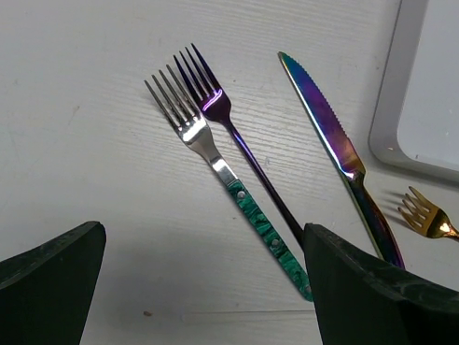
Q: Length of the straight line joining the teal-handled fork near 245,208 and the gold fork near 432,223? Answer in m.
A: 0.158 meters
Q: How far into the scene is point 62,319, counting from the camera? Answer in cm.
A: 10.9 centimeters
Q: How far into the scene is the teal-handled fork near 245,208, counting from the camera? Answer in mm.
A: 283 millimeters
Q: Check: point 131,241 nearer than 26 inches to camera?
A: Yes
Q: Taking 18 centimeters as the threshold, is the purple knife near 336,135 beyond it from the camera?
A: Yes
